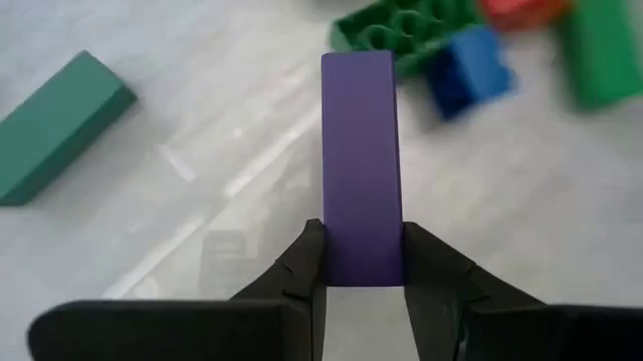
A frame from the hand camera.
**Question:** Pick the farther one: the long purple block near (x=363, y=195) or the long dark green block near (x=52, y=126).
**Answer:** the long dark green block

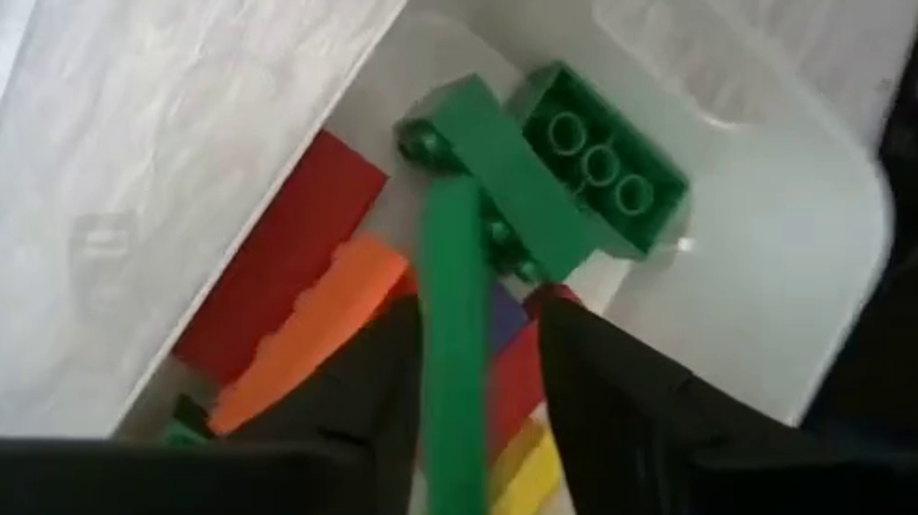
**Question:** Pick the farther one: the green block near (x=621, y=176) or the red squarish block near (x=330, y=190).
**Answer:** the green block

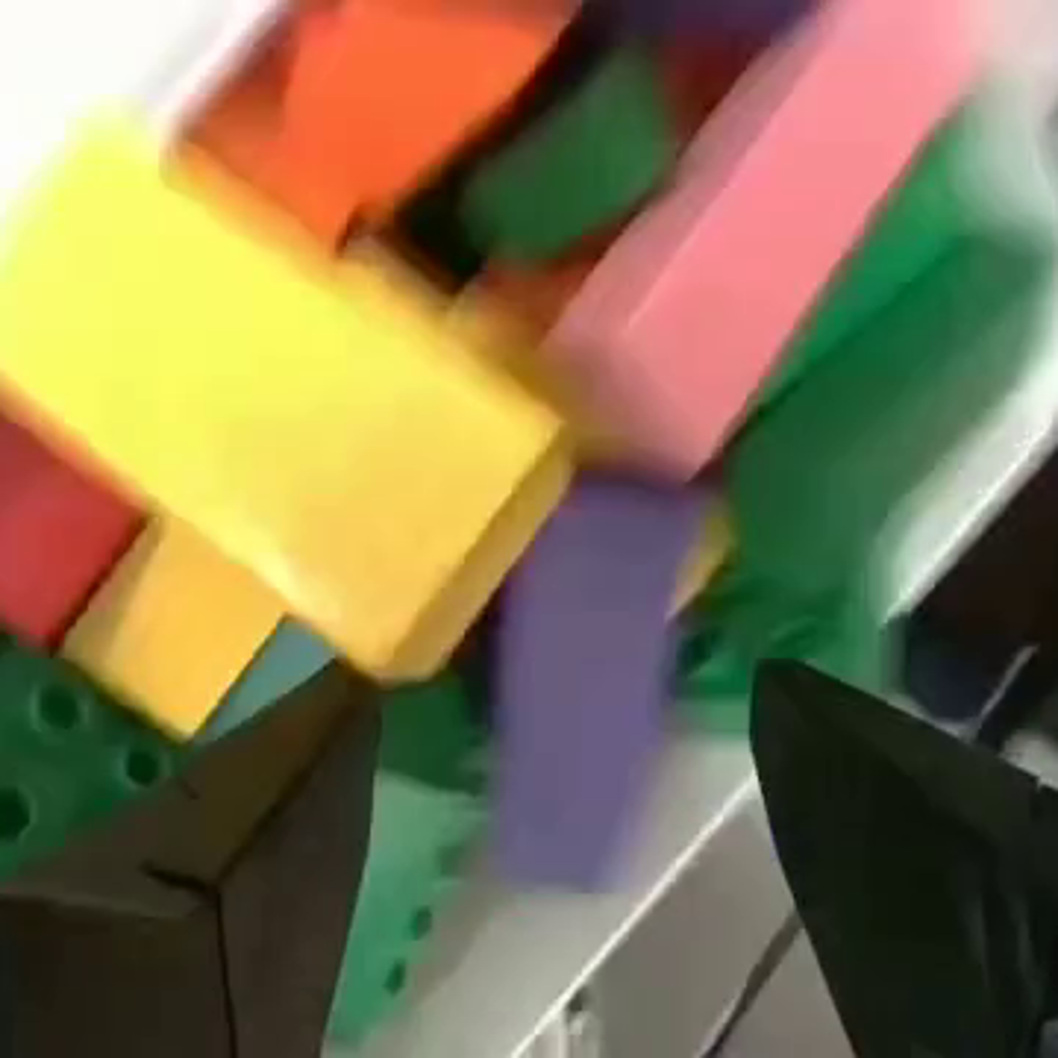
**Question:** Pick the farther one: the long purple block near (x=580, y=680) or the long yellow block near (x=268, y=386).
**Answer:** the long purple block

